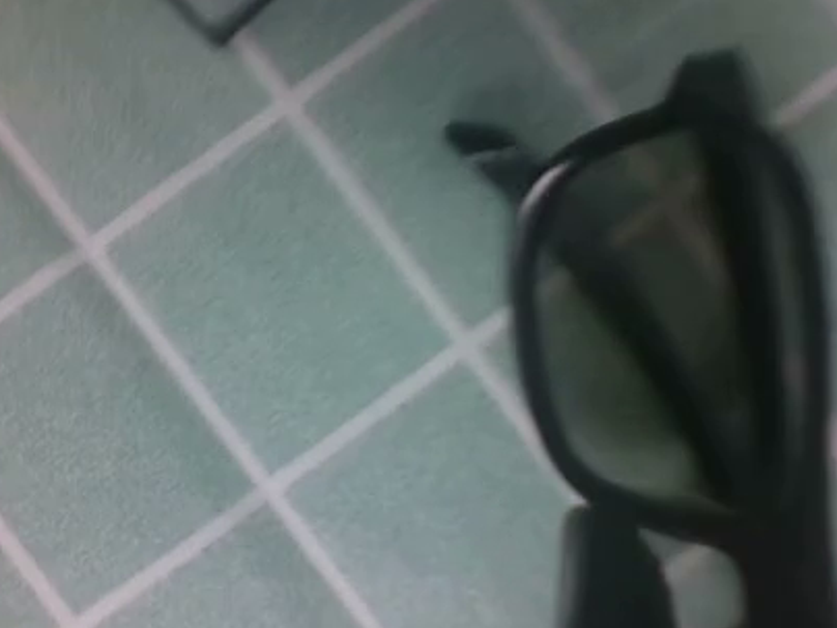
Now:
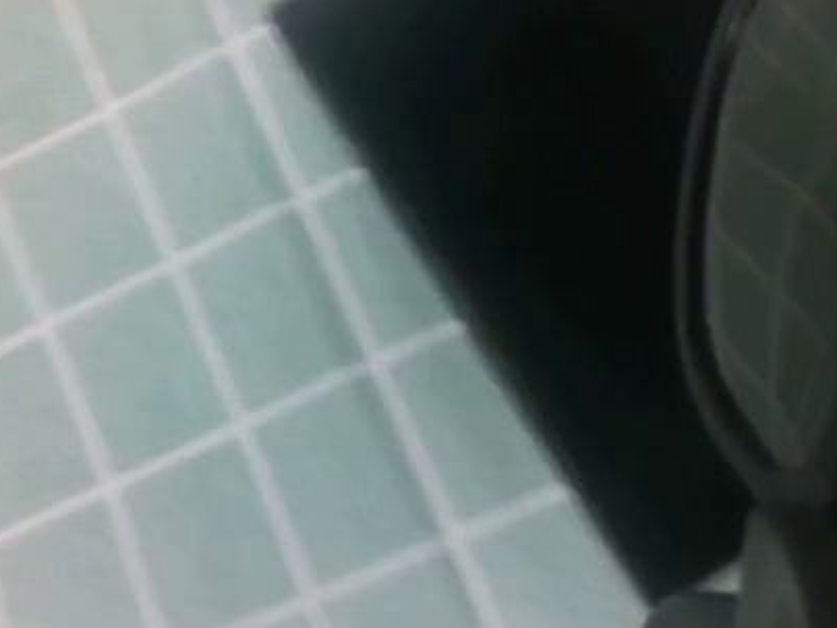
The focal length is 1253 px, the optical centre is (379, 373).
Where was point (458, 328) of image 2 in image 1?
out of view
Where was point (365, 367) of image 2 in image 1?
out of view
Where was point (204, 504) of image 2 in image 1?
out of view
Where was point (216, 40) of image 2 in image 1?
out of view
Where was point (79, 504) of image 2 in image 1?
out of view
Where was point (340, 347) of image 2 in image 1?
out of view
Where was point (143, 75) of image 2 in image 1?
out of view
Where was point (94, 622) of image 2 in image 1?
out of view
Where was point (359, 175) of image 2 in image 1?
out of view
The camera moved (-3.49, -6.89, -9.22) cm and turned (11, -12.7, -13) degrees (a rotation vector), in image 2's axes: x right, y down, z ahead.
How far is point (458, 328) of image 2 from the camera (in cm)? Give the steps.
Match in image 1: out of view, so can't triangulate
Estimated depth: about 31.7 cm
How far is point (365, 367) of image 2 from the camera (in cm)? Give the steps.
Match in image 1: out of view, so can't triangulate
Estimated depth: about 31.9 cm
